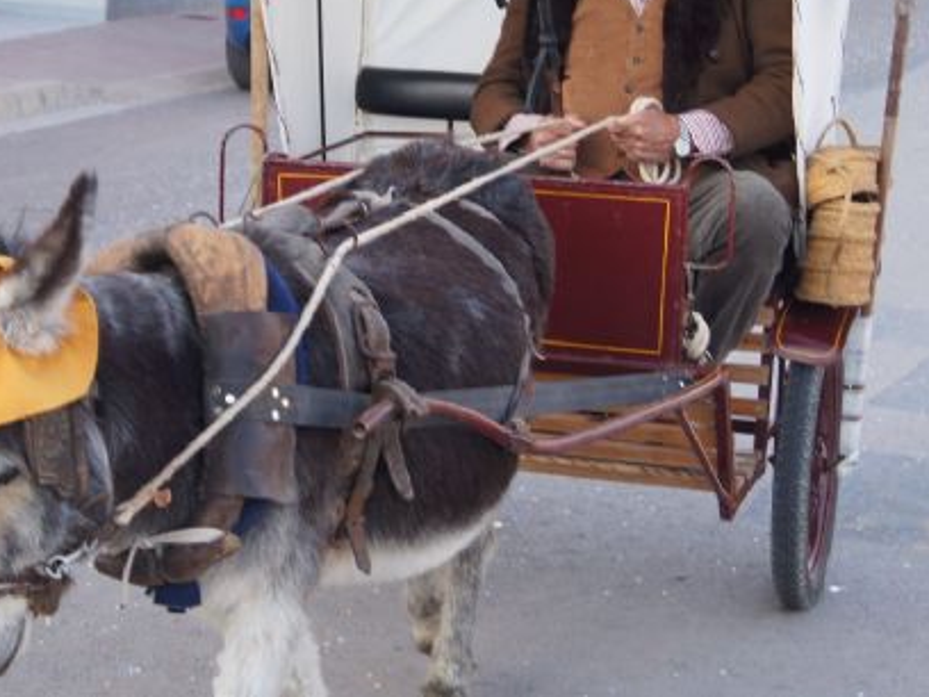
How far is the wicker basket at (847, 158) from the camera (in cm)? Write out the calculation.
Edge pixels: (841, 118), (841, 199)
Actual span ≈ 21.5 cm
Apparent span = 199 − 118 = 81 px
Focal length ≈ 2040 px
Depth = focal length × actual span ÷ apparent span = 2040 × 21.5 ÷ 81 = 541.5 cm
